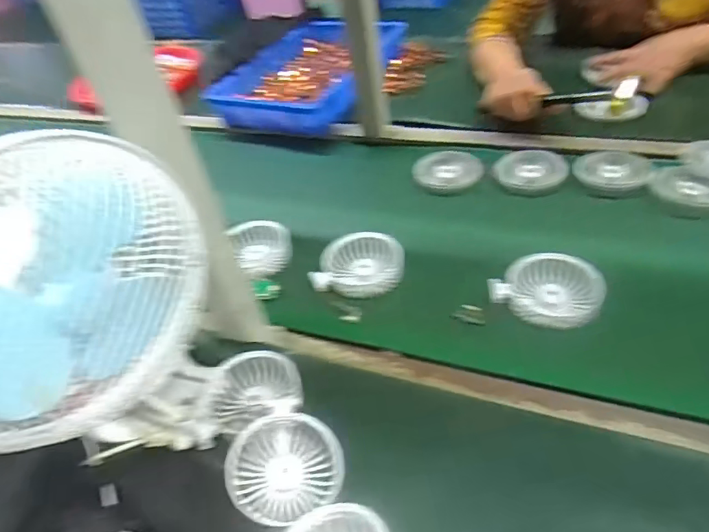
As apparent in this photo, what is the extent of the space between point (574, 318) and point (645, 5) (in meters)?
0.68

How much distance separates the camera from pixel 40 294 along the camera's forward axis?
361 mm

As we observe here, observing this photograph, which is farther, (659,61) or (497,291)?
(659,61)

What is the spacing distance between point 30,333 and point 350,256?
35.7cm

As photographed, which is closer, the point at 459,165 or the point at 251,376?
the point at 251,376

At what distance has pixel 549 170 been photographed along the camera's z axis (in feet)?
2.25

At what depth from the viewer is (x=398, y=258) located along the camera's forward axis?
1.968 ft

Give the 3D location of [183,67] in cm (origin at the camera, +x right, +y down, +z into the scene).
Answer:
(-38.6, -45.0, 115.9)

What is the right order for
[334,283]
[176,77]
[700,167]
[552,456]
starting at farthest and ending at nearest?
[176,77] > [700,167] > [334,283] > [552,456]

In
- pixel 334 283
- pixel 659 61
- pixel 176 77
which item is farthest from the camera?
pixel 176 77

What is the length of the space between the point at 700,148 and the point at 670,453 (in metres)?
0.47

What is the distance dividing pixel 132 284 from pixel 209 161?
0.49 m

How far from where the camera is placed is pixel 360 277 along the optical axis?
604 millimetres

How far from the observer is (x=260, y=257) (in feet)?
2.17

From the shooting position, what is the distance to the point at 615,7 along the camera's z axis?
901mm

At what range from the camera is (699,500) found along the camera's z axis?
1.257 feet

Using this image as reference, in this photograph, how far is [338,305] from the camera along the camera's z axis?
22.91 inches

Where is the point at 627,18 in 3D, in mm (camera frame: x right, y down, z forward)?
(483, -437, 905)

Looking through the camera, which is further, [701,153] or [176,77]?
[176,77]

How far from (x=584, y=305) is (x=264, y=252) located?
1.249ft

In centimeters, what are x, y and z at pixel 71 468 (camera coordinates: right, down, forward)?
(-25.9, 18.5, 46.9)

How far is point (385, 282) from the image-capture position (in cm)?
59.3

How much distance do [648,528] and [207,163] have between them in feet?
2.57
